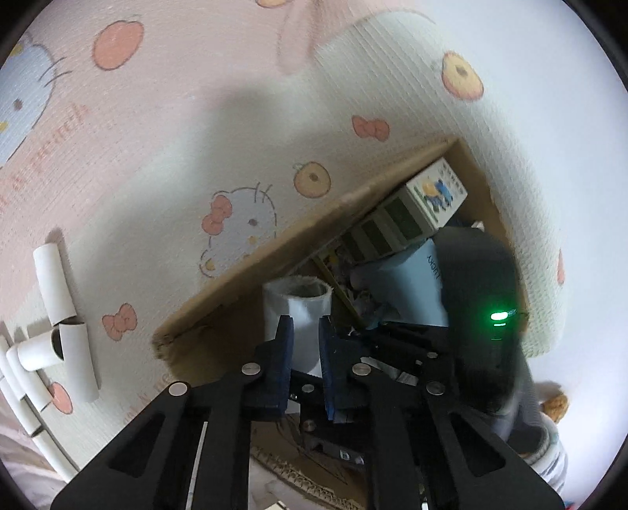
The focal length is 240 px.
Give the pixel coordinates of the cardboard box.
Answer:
(251, 275)

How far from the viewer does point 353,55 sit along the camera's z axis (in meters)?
0.21

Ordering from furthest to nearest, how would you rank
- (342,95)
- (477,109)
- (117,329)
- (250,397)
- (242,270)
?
(342,95) > (117,329) > (477,109) > (242,270) > (250,397)

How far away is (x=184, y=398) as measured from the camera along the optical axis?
0.06 m

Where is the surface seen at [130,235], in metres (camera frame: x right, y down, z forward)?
(-0.230, -0.032, 0.244)

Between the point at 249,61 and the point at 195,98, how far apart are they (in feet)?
0.32

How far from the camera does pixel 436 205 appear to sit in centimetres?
18.7

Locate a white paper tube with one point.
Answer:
(297, 314)

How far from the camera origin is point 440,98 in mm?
180

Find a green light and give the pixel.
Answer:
[499, 316]

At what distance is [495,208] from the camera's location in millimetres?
199

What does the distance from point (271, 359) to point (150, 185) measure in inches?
11.62

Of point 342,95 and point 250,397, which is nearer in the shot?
point 250,397

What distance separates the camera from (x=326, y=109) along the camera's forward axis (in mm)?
311

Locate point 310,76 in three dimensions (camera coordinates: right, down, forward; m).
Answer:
(0.000, -0.276, 0.283)

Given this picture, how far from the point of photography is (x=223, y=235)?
28.9 cm

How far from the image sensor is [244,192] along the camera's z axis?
30.4 centimetres

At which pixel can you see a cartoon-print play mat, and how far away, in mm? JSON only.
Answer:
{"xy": [157, 137], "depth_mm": 255}

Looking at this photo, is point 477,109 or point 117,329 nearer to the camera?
point 477,109

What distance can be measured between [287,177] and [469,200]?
0.24 m
